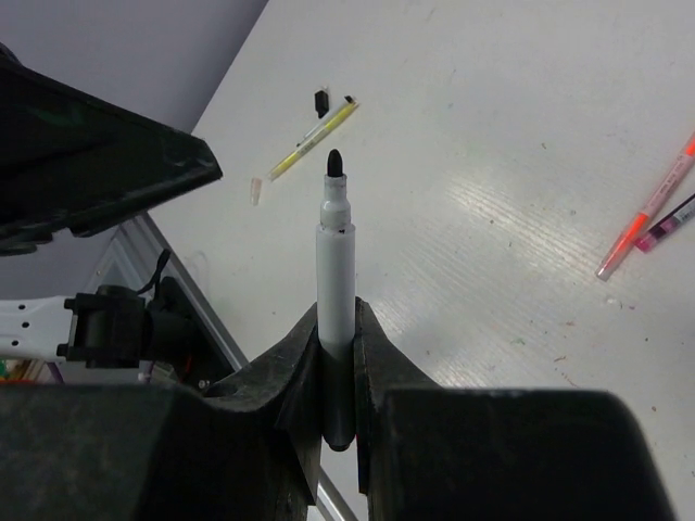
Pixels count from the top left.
What's the camera's distance to the yellow pen at (312, 137) in millimeters? Tell me briefly.
Somewhere near 507 millimeters.

What's the camera's distance to the black cap at (323, 101) in millimeters? Tell me briefly.
Somewhere near 509 millimeters.

What's the camera's distance to the spot at pixel (399, 35) in millimeters? Tell me briefly.
Somewhere near 474 millimeters.

What's the camera's distance to the white-black pen at (335, 261) in millimeters? Tell me briefly.
Somewhere near 98 millimeters.

What's the camera's distance to the whitish cap at (256, 192) in millimeters? Tell me briefly.
Somewhere near 553 millimeters.

What's the camera's distance to the spot at pixel (471, 46) in millimeters? Tell me briefly.
Somewhere near 418 millimeters.

Estimate how far the black cap at (323, 101) lies from the whitish cap at (256, 192) in the physical scene. Measure in millimeters. Tell me briefly.
~143 millimeters

how far is the white-black pen at (335, 261) from the yellow pen at (312, 137) in real life
Measure in millimeters. Tell me briefly.
approx 436 millimeters

